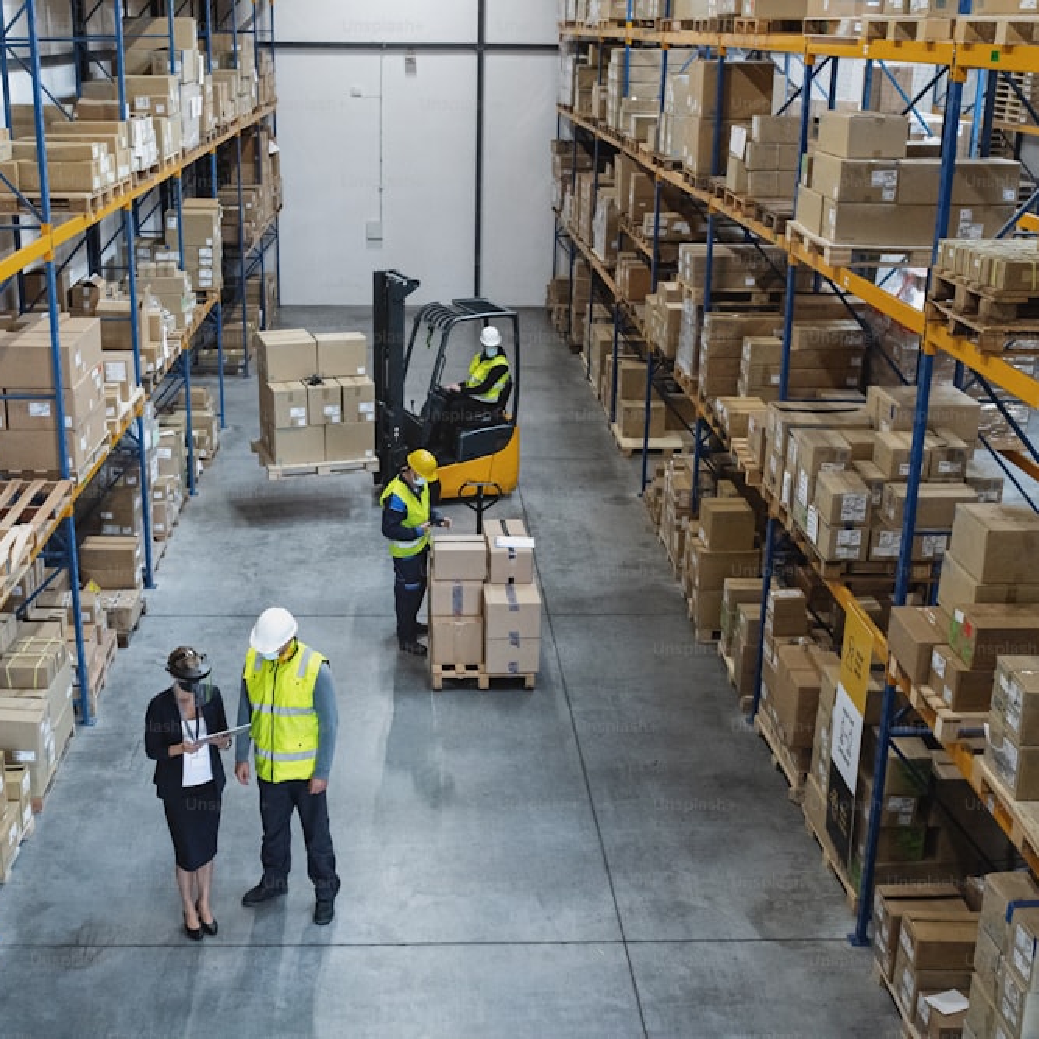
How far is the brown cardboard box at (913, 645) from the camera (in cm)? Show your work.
Endpoints: (917, 605), (917, 685)
Real span ≈ 38.3 cm
Span in the image = 685 - 605 = 80 px
Focal length ≈ 1320 px
Distance = focal length * real span / span in the image = 1320 * 38.3 / 80 = 631.9 cm
